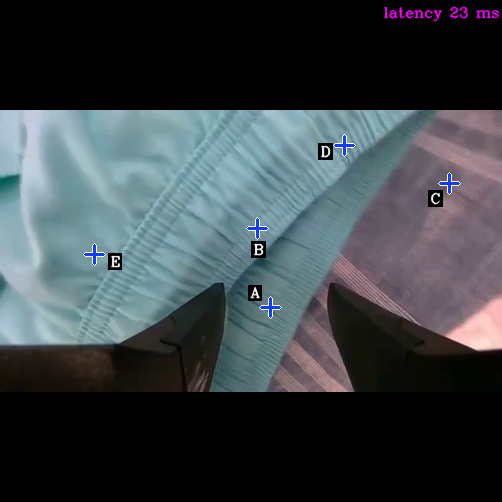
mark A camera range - 0.13 metres
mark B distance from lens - 0.11 metres
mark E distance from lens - 0.11 metres
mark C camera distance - 0.11 metres
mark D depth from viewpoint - 0.10 metres
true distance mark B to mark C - 0.09 metres
